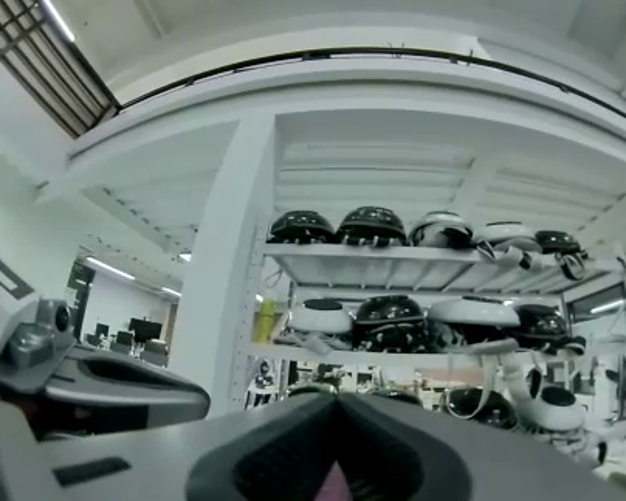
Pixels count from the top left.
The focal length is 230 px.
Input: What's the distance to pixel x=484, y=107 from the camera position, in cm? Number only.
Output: 104.6
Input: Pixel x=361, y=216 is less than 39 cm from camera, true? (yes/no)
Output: no
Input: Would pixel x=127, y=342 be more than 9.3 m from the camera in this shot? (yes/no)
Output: no
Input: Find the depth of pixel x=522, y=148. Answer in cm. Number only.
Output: 108.1
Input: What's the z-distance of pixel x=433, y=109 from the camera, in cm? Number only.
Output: 107.8
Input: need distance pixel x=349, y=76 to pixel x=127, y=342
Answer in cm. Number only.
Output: 564.1
